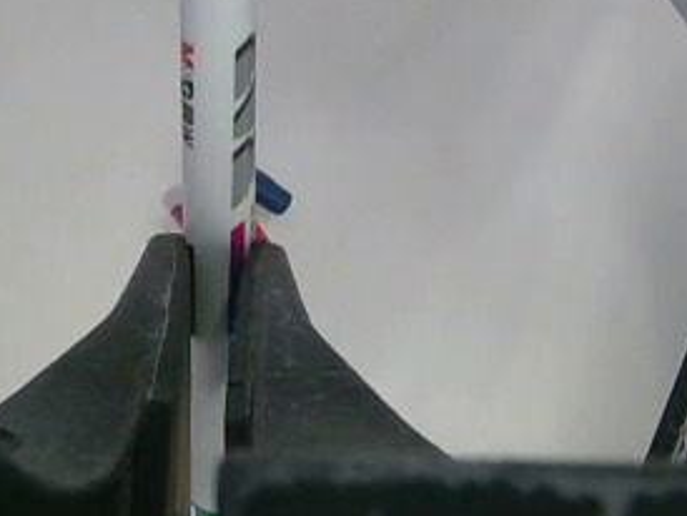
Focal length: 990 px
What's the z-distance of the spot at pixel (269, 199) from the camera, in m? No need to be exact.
It's 0.39 m away.
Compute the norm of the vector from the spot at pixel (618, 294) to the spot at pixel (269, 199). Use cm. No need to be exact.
About 23 cm apart.
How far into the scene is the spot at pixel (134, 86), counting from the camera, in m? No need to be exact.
Somewhere near 0.37 m.
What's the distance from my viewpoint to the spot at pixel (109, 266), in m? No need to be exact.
It's about 0.35 m away.
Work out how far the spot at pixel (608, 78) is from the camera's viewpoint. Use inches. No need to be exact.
Its depth is about 23 in.
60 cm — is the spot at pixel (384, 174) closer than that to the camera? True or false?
True
